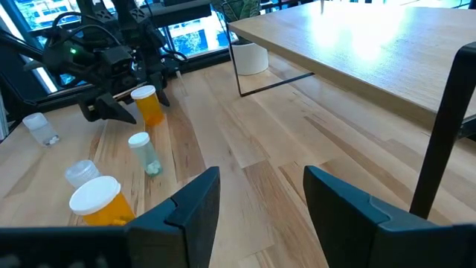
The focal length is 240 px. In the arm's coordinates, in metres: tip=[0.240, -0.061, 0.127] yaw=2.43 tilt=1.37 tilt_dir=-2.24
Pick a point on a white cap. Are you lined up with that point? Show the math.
White cap: pixel (94, 194)
Where the gripper would land if it went straight down: below the picture
Offset right in the picture ≈ -0.170 m
Offset up in the picture ≈ 0.084 m
Picture right, in the arm's axes = (cos(yaw), sin(yaw)) = (cos(2.43), sin(2.43)) = (-0.757, 0.653)
Picture up, in the arm's axes = (-sin(yaw), cos(yaw)) = (-0.653, -0.757)
Move = offset right × picture right + offset up × picture up = -0.170 × (-0.757, 0.653) + 0.084 × (-0.653, -0.757) = (0.074, -0.175) m
New position = tip + move = (0.240, -0.061) + (0.074, -0.175) = (0.314, -0.236) m
Length of the move = √(0.074² + (-0.175)²) = 0.190 m
Lined up (within 0.02 m)? 0.190 ≥ 0.02, so no
